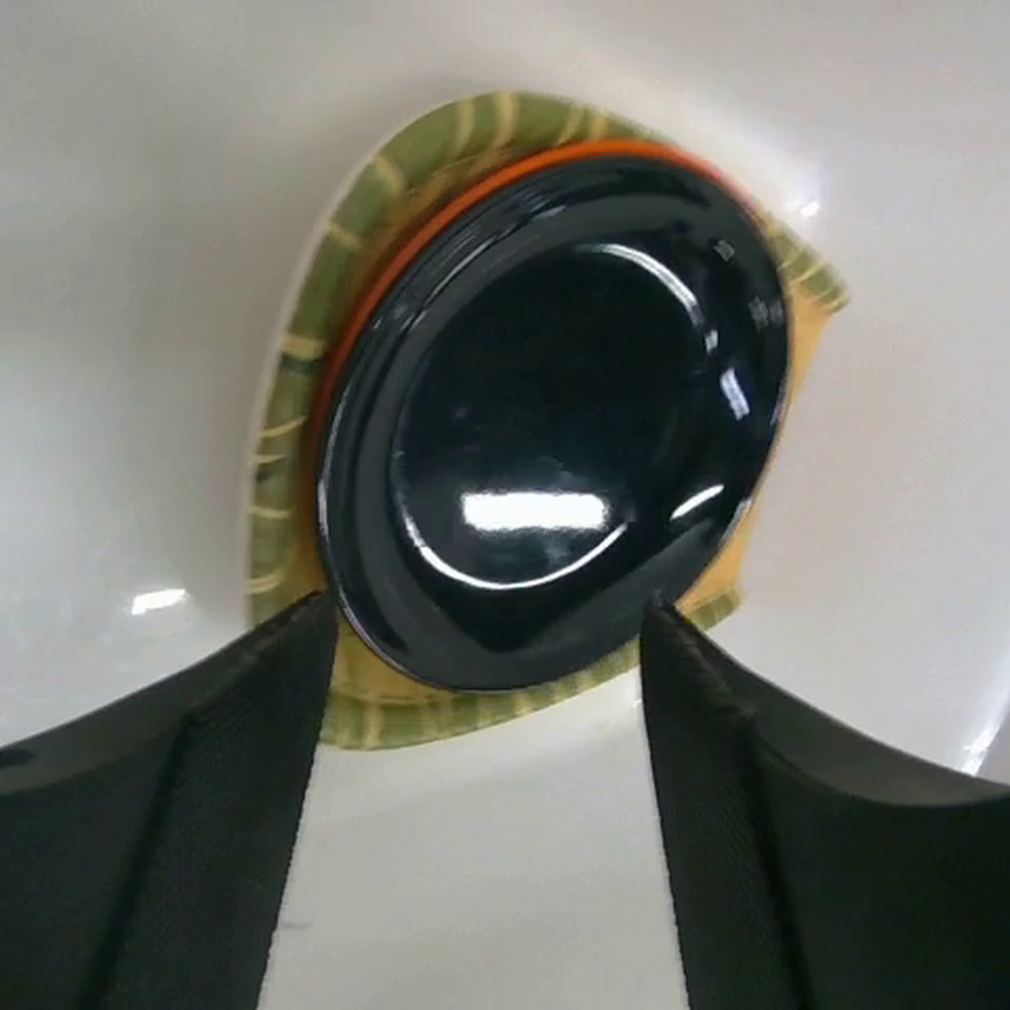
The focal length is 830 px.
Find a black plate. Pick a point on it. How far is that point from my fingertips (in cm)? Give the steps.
Where the fingertips would meet: pixel (481, 605), depth: about 14.9 cm
Black plate: pixel (554, 411), depth: about 21.8 cm
Forward = object depth - fingertip depth = 21.8 - 14.9 = 6.9 cm
Right of the fingertips: about 1.6 cm
Down from the fingertips: about -4.3 cm
Total distance = sqrt(forward^2 + right^2 + down^2) = sqrt(6.9^2 + 1.6^2 + (-4.3)^2) = 8.3 cm
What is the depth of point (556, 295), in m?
0.199
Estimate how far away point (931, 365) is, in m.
0.280
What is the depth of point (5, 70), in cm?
14.2
